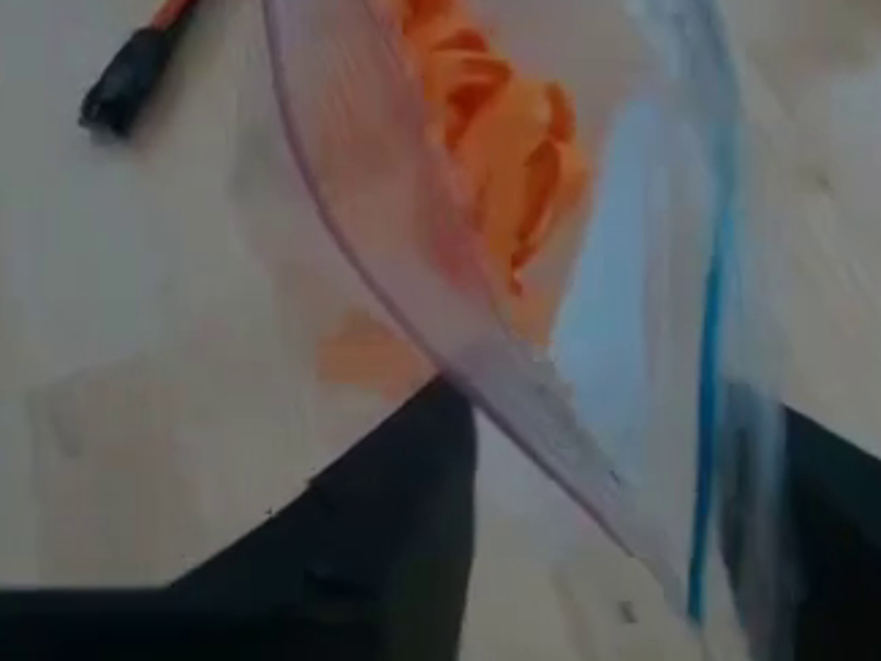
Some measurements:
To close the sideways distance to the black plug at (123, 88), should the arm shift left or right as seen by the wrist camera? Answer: Left
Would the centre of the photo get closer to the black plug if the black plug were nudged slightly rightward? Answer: Yes
